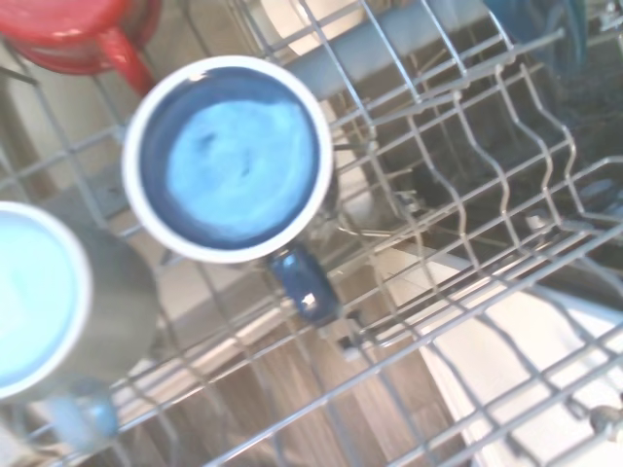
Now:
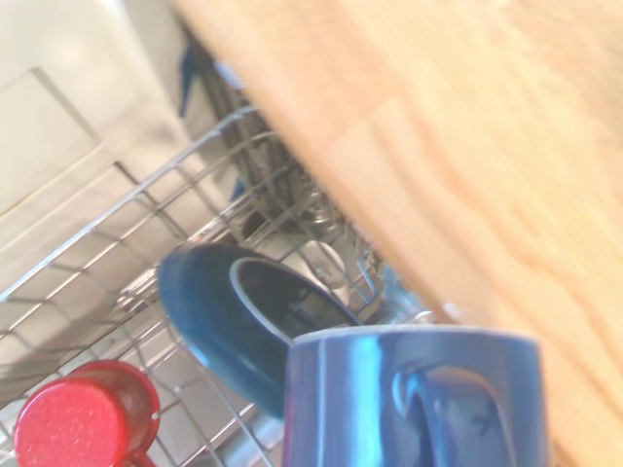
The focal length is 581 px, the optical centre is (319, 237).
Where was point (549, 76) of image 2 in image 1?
out of view
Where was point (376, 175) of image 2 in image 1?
out of view
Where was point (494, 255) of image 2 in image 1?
out of view
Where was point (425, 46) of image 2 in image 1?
out of view
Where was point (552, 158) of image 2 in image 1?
out of view
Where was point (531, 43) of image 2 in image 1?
out of view
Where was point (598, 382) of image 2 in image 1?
out of view
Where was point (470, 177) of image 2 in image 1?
out of view
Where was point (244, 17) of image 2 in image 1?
out of view
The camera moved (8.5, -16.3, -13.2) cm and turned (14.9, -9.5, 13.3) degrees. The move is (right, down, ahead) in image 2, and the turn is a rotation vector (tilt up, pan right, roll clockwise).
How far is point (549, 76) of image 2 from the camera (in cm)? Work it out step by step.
Match in image 1: out of view, so can't triangulate
Estimated depth ~ 23.9 cm
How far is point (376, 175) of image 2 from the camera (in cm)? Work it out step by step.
Match in image 1: out of view, so can't triangulate
Estimated depth ~ 22.9 cm
